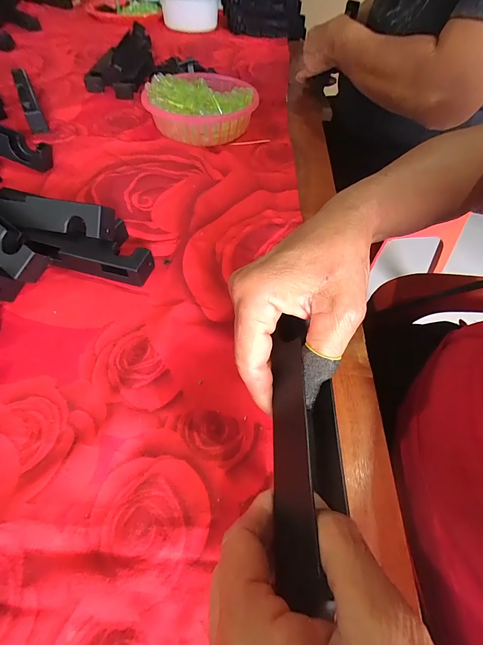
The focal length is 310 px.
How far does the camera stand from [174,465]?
20.8 centimetres

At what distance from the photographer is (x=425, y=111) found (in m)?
0.40

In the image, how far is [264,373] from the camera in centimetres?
18.4

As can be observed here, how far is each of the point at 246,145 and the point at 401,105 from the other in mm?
222

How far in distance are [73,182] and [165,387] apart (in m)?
0.31

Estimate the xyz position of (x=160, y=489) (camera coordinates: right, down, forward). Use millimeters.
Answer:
(-50, 104, 198)

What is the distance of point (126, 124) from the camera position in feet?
1.58

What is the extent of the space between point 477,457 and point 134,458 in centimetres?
22.1

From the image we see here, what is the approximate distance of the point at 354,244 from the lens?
0.18m

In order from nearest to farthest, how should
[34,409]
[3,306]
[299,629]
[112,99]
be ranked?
1. [299,629]
2. [34,409]
3. [3,306]
4. [112,99]

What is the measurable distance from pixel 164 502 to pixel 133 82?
0.66m

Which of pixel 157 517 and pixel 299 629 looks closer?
pixel 299 629

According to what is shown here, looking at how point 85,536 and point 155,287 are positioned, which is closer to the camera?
point 85,536

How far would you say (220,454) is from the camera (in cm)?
21.5

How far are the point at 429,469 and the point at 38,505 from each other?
254mm

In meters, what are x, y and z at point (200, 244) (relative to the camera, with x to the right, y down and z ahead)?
(-0.044, -0.082, 0.327)

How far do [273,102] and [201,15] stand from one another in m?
0.43

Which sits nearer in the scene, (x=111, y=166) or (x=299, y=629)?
(x=299, y=629)

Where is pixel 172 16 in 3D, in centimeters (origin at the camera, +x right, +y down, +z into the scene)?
(-17.5, -77.3, 77.3)

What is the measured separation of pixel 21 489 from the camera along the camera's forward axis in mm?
195

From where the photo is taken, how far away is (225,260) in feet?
1.06

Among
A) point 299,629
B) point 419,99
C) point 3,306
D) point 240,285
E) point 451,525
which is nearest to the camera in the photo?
point 299,629

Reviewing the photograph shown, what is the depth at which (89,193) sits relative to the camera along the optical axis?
377mm
